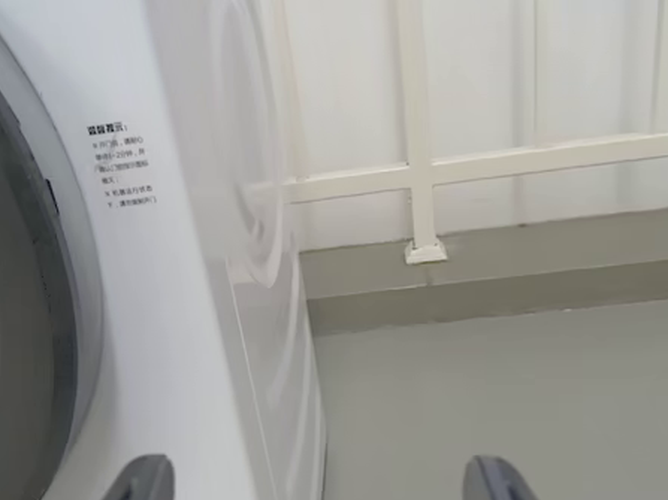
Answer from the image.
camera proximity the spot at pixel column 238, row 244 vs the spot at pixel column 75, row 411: The spot at pixel column 75, row 411
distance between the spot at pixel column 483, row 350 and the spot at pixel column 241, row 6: 71.0 cm
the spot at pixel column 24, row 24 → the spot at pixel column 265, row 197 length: 27.1 cm
